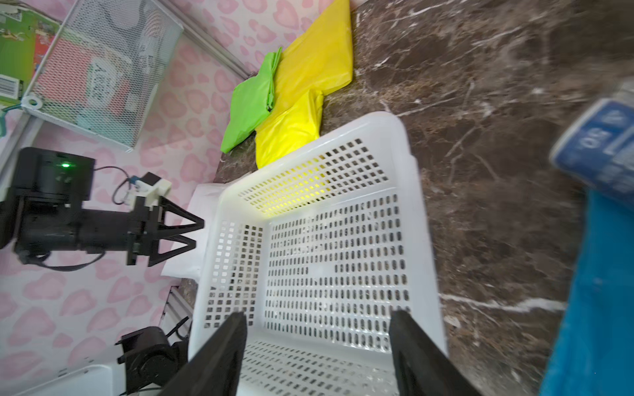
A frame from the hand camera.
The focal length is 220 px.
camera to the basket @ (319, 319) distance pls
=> 12.7 in
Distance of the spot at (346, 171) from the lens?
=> 11.7 in
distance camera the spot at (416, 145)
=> 11.9 in
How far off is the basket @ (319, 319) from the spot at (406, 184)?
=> 9.1 in
